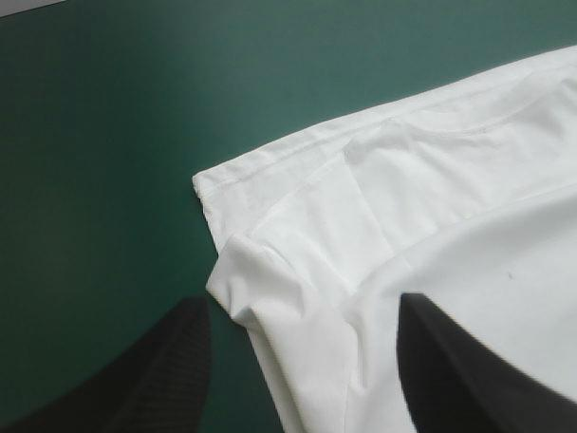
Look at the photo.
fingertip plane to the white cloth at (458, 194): 11 inches
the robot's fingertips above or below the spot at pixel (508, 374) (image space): above
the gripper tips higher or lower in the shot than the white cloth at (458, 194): lower
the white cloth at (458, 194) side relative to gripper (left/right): right
